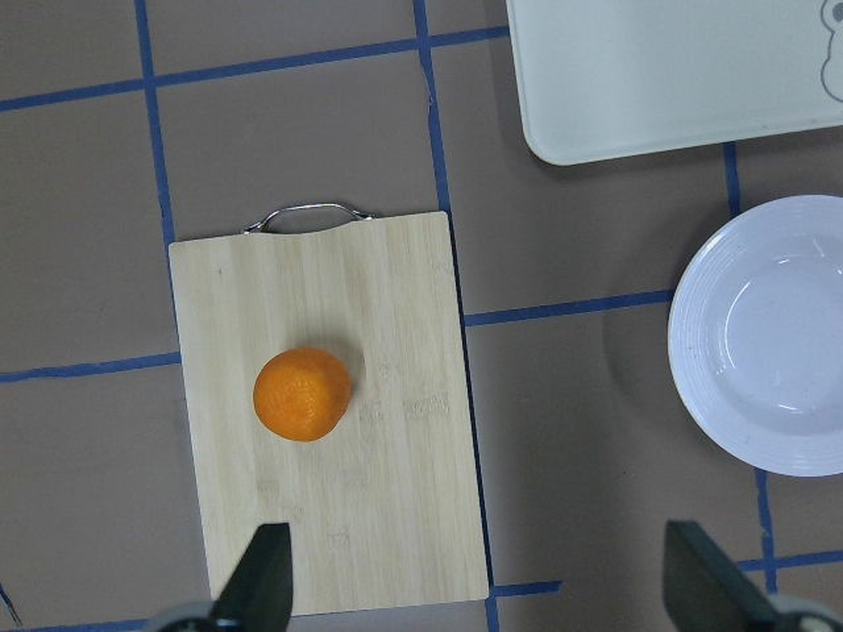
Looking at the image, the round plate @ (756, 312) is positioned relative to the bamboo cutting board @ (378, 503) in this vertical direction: up.
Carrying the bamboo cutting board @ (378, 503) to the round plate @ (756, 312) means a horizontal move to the right in the frame.
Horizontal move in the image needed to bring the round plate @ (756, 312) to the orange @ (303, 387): left.
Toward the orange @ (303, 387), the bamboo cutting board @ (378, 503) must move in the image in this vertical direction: up.
